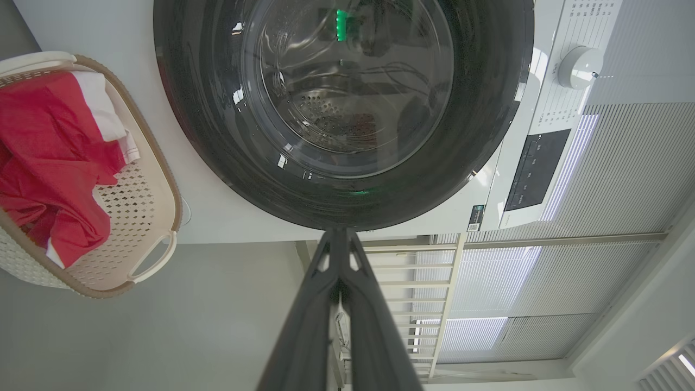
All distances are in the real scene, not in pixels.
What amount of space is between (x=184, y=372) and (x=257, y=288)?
1.523 ft

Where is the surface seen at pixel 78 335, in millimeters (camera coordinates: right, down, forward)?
(-448, 206, 413)

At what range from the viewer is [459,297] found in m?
2.30

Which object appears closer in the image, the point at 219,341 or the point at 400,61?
the point at 400,61

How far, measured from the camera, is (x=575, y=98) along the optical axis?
1.298ft

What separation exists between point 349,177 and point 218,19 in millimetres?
282

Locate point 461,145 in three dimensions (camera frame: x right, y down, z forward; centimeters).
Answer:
(16.9, -9.9, 39.7)

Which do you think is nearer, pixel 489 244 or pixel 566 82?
pixel 566 82

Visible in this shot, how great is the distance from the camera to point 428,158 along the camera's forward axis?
422 millimetres

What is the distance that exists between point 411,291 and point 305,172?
1.99 meters

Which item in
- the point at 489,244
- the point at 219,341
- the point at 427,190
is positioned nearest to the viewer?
the point at 427,190

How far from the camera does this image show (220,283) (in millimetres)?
849

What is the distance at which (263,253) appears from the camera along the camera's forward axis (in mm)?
1188

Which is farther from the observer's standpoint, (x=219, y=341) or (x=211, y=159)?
(x=219, y=341)

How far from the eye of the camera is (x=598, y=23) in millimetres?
334

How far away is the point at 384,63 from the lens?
0.39 metres

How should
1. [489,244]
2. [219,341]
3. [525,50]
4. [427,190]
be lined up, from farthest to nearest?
1. [489,244]
2. [219,341]
3. [427,190]
4. [525,50]

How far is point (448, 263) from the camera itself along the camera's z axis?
1988mm

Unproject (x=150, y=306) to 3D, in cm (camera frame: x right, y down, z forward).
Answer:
(-43.7, 20.9, 56.6)

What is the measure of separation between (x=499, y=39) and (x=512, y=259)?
207.5cm

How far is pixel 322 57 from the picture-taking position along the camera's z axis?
1.296ft

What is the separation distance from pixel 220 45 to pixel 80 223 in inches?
10.92

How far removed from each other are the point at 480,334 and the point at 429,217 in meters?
2.77
